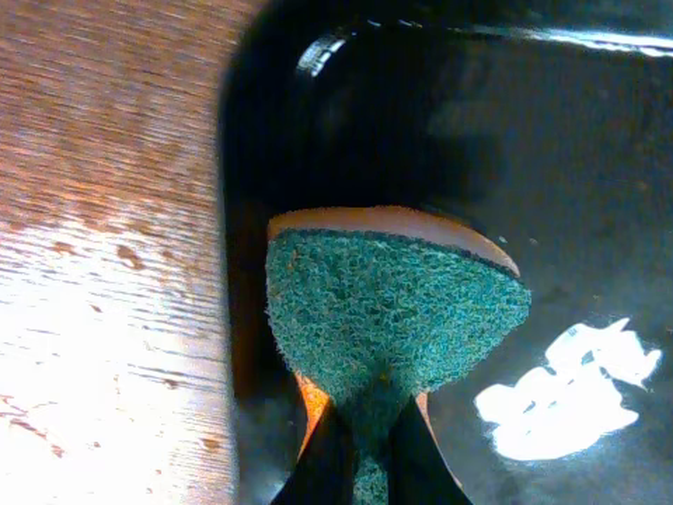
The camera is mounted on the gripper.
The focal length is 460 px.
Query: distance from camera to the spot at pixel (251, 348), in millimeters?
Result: 135 millimeters.
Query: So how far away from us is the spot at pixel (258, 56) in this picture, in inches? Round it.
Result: 4 inches.
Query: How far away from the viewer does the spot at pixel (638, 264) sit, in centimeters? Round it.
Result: 12 centimeters.
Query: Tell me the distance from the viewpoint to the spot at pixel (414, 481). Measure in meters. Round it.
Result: 0.06 meters.
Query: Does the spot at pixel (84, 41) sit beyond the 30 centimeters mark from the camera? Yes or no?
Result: No.
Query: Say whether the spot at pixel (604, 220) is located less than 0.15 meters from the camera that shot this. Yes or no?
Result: Yes.
